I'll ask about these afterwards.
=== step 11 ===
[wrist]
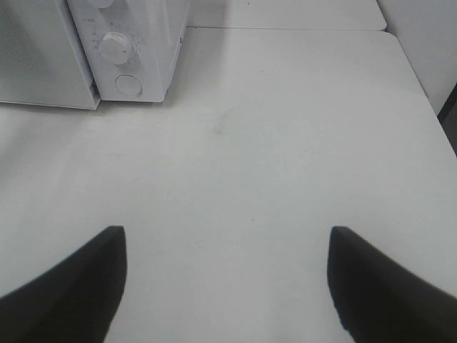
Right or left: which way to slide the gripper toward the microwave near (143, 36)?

Left

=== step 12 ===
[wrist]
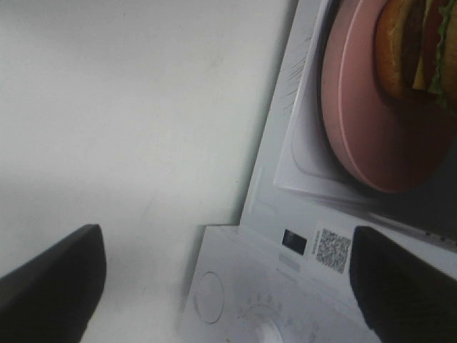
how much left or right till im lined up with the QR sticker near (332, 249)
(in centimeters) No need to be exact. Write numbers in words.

Right: six centimetres

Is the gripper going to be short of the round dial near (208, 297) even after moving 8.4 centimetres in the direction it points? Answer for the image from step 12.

Yep

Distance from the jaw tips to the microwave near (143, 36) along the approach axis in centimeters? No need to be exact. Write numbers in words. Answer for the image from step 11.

Thirty-seven centimetres

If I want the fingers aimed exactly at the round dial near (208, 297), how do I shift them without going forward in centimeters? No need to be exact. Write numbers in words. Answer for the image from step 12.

Left: one centimetre; down: thirteen centimetres

